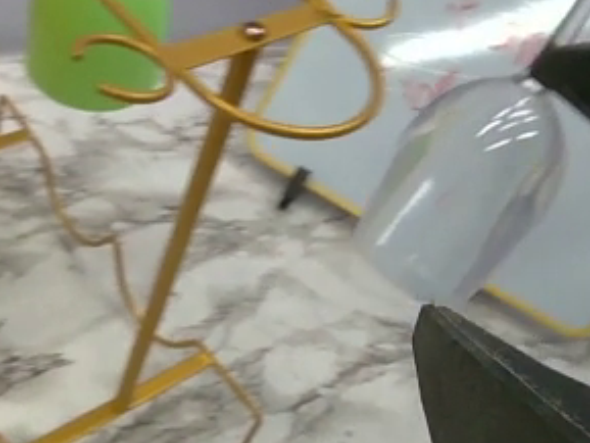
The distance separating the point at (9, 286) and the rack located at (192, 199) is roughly 11.0 inches.
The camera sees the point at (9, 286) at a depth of 22.4 inches.
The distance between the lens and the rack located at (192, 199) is 13.8 inches.
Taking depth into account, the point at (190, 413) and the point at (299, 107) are 11.8 inches apart.
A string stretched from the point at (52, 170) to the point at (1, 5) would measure 6.9 inches.
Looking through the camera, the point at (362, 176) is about 28.4 inches away.
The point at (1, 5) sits 27.8 inches from the camera.
